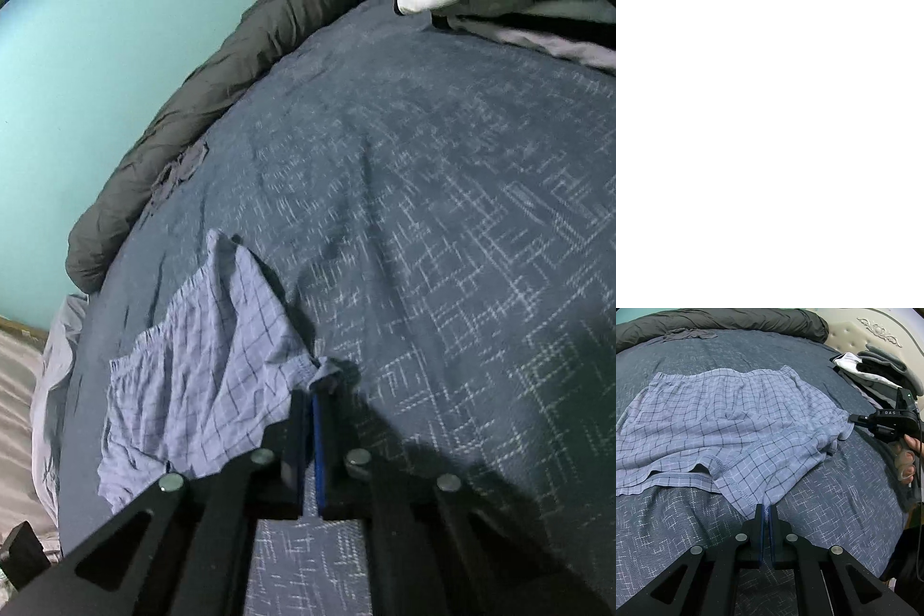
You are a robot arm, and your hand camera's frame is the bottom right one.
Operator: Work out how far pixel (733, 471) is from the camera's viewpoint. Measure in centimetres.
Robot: roughly 13.5 centimetres
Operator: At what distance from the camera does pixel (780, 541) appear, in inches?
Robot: roughly 2.9 inches
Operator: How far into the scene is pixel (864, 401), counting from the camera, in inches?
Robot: roughly 16.1 inches
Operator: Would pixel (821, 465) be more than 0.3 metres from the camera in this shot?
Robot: no
